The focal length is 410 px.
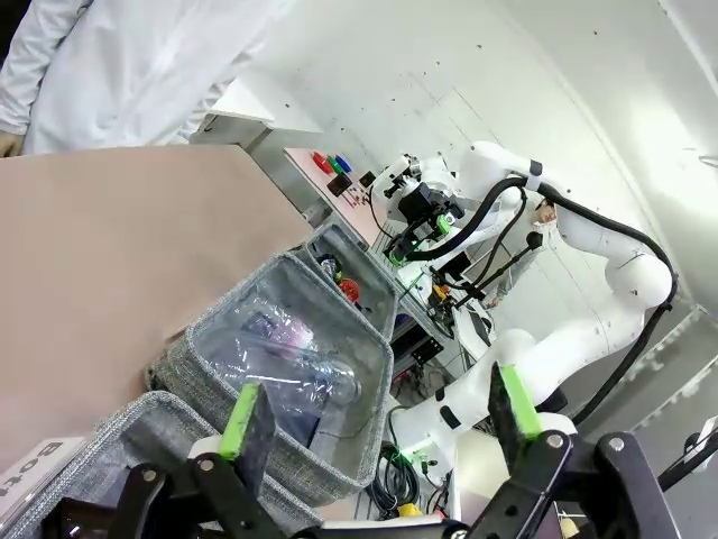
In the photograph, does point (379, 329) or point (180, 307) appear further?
point (379, 329)

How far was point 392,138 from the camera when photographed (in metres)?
3.31

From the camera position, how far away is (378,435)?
41.9 centimetres

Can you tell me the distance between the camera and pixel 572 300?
3090mm

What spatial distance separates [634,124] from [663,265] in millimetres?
2461

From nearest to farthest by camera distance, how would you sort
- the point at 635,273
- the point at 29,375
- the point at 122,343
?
the point at 29,375 → the point at 122,343 → the point at 635,273

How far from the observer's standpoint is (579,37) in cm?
214.4

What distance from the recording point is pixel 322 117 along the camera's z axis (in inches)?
131.05

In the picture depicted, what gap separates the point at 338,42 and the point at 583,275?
9.398ft

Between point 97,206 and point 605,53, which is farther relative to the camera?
point 605,53

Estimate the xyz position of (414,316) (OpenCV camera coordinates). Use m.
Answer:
(0.275, 0.200, 2.000)

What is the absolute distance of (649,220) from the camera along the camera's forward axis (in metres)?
3.03

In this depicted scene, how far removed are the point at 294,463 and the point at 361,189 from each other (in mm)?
2154

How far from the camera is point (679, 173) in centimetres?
215.1

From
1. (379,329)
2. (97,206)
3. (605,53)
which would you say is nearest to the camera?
(97,206)

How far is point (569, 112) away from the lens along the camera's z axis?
2.99 metres

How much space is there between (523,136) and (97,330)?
3475 mm

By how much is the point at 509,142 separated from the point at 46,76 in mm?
3365

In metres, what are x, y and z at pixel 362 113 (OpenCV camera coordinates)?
(0.034, -1.375, 3.286)

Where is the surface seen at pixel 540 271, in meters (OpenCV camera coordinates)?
(1.463, -0.036, 3.071)

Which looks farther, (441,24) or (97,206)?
(441,24)

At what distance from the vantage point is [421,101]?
3.19 meters

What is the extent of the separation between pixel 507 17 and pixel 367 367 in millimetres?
3452
